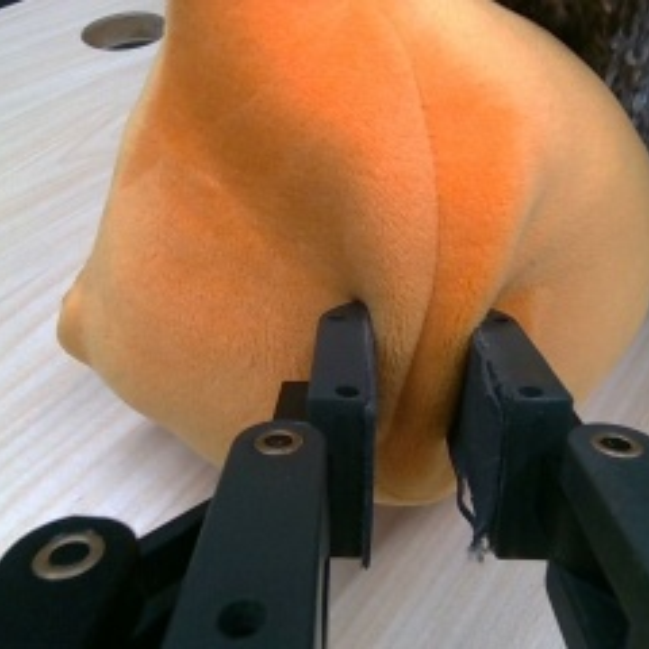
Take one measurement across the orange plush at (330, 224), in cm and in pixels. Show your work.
Real size: about 11.0 cm
Opposite edges: (121, 150), (634, 332)
Size in the image = sqrt((634 - 121)^2 + (332 - 150)^2) = 544 px
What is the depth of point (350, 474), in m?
0.078
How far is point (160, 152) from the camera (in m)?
0.101
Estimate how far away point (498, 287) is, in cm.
9.4
